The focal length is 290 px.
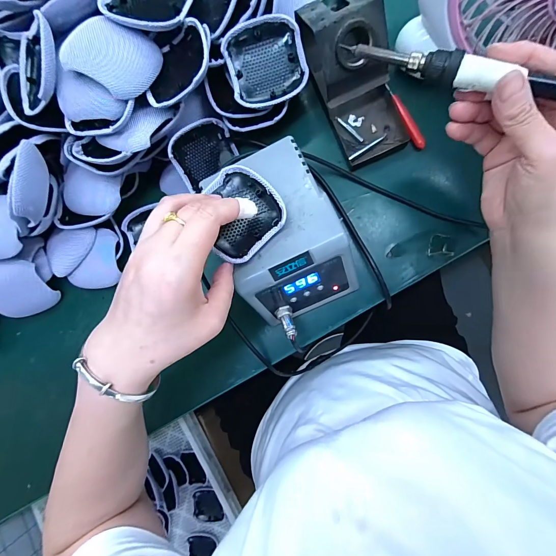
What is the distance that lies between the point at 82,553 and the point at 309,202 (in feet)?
1.152

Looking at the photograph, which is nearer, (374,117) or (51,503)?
(51,503)

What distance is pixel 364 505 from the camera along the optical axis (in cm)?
20.7

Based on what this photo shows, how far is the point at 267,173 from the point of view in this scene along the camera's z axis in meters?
0.284

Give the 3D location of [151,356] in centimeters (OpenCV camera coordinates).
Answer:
(-8.8, 5.5, 20.6)

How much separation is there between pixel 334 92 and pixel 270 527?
409 millimetres

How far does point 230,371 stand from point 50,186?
309 millimetres

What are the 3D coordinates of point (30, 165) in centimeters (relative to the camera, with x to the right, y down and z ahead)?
(-26.4, -12.0, 31.3)

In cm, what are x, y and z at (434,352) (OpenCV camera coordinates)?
(23.1, 11.0, 43.5)

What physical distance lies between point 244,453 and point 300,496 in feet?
1.114

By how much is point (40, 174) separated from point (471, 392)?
0.591 meters

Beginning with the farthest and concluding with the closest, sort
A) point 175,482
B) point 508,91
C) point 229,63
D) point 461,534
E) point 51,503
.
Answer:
point 175,482 > point 229,63 > point 51,503 > point 508,91 > point 461,534

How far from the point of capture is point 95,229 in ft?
1.215

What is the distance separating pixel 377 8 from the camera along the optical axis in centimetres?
27.1

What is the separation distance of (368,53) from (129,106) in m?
0.223

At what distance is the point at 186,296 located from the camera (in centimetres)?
20.0

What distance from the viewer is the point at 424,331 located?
537mm

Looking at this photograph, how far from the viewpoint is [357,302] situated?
35.1cm

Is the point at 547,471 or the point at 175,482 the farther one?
the point at 175,482

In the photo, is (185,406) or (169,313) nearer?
(169,313)

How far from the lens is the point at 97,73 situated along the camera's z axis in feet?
0.901

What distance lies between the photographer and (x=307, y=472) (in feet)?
0.789

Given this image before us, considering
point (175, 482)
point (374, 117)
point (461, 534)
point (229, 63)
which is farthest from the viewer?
point (175, 482)
